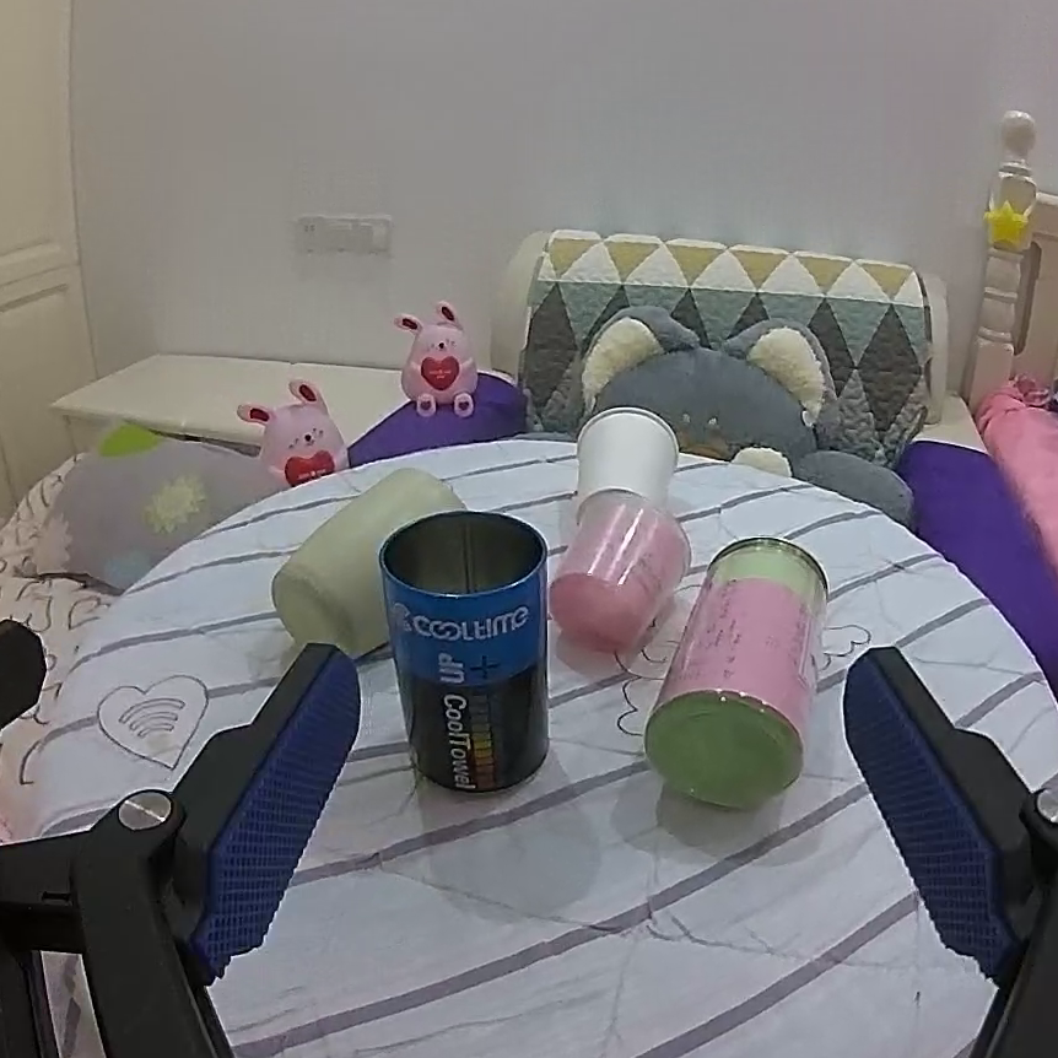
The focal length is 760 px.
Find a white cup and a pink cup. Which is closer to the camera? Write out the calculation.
White cup: at (627, 447), depth ≈ 50.9 cm
Pink cup: at (627, 559), depth ≈ 39.7 cm
Comparison: 39.7 < 50.9
Closer to the camera: pink cup
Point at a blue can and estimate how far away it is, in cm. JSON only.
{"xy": [478, 619], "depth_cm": 26.5}
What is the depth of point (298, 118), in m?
1.397
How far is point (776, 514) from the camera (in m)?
0.538
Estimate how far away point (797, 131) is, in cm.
118.4
